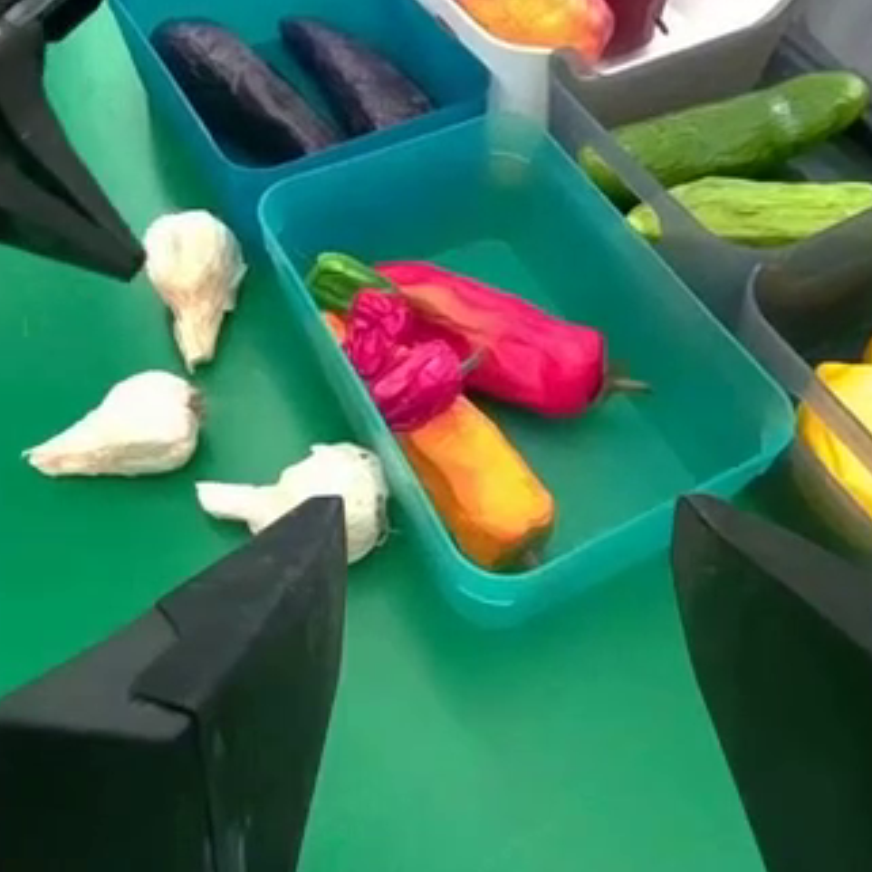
How far are the gripper fingertips from the teal basket @ (721, 433) in metres? A rough figure will do. -> About 0.24 meters.
